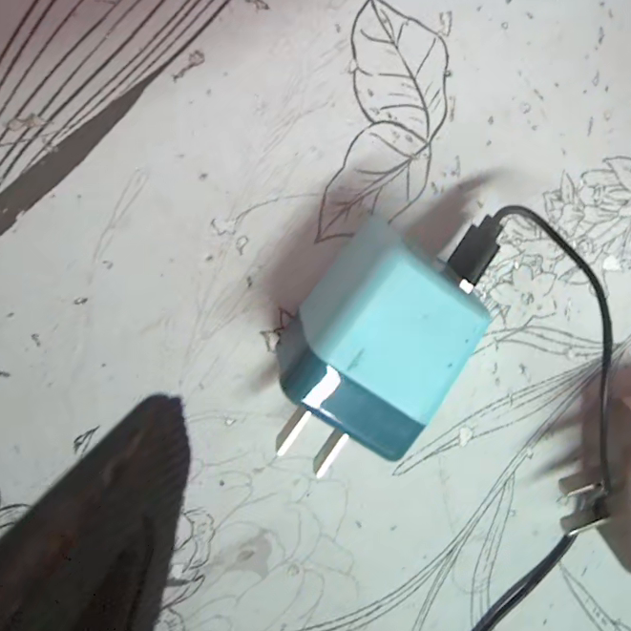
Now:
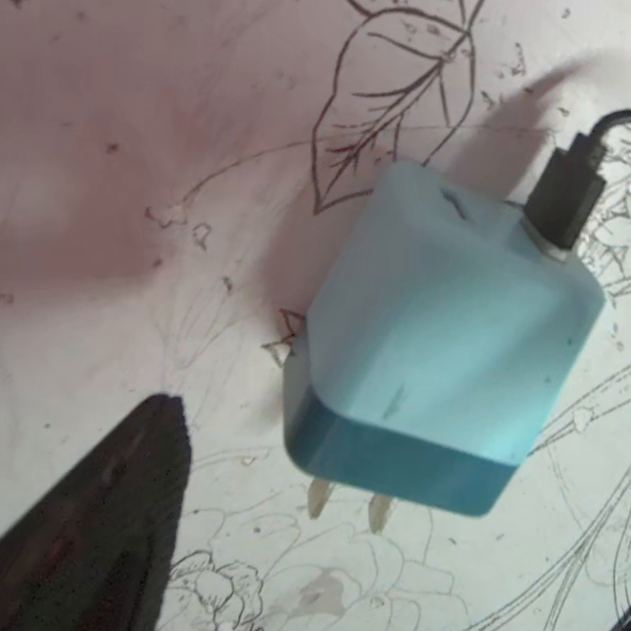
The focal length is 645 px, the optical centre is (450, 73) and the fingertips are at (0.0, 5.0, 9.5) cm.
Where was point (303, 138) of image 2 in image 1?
[318, 192]
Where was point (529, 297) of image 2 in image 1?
[448, 307]
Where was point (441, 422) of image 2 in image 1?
[383, 382]
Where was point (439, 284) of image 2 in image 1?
[396, 285]
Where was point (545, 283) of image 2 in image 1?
[459, 300]
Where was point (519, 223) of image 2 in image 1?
[444, 269]
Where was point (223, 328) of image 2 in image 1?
[238, 314]
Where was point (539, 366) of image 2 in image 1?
[448, 355]
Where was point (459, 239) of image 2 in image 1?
[410, 262]
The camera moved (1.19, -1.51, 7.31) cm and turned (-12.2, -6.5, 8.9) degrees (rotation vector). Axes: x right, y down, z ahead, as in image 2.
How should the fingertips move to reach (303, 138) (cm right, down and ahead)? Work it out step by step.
Same point in image 1: (318, 192)
Lens distortion: small
With the camera's turn undone = (318, 192) rotated by (12.2, 6.5, -8.9) degrees = (403, 66)
Disparity in x = 403 - 303 = 100 px
Pixels from centre = 403 - 450 = -47 px
Depth = (focal length * move right - pixels from centre * move ahead) / disparity = (645 * 1.19 - (-47) * 7.31) / 100 = (767.55 - (-343.57)) / 100 = 1111.12 / 100 = 11.1 cm
Right of the camera = (x - centre x) * depth / focal length = (303 - 450) * 11.1 / 645 = -2.5 cm
Down from the camera = (y - centre y) * depth / focal length = (138 - 73) * 11.1 / 645 = 1.1 cm
From the fingertips = (right, down, depth) - fingertips = (-2.5, 1.1, 11.1) - (0.0, 5.0, 9.5) = (-2.5, -3.9, 1.6) cm
Would the fingertips close on that exact spot? no
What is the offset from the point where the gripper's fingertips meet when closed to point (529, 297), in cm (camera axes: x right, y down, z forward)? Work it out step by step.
Same point in image 1: (448, 307)
Lens distortion: small
With the camera's turn undone = (448, 307) rotated by (12.2, 6.5, -8.9) degrees = (544, 154)
Disparity in y = 154 - 297 = -143 px
Pixels from centre = 154 - 73 = 81 px
Depth = (focal length * move down - pixels from centre * move ahead) / disparity = (645 * (-1.51) - 81 * 7.31) / (-143) = (-973.95 - 592.11) / (-143) = -1566.06 / (-143) = 11.0 cm
Right of the camera: about 1.3 cm
Down from the camera: about 3.6 cm
From the fingertips = (right, down, depth) - fingertips = (1.3, 3.6, 11.0) - (0.0, 5.0, 9.5) = (1.3, -1.4, 1.5) cm
Would the fingertips close on that exact spot? no
